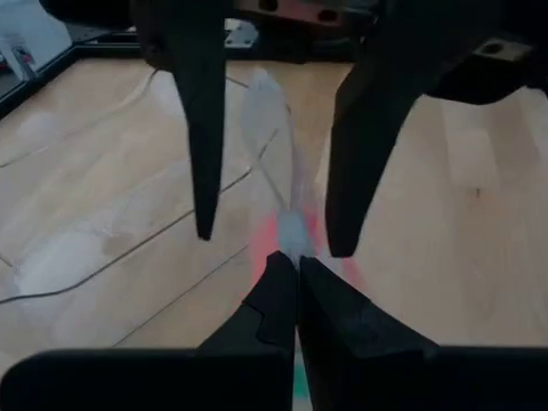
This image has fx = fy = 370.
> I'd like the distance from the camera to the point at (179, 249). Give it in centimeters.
32.8 cm, roughly.
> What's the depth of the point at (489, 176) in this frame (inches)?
14.3 in or so.
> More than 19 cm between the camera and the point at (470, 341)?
Yes
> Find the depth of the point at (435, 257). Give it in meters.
0.303 m or so.
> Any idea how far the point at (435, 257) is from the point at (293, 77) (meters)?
About 0.343 m apart.
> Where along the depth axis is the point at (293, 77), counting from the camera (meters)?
0.537 m.
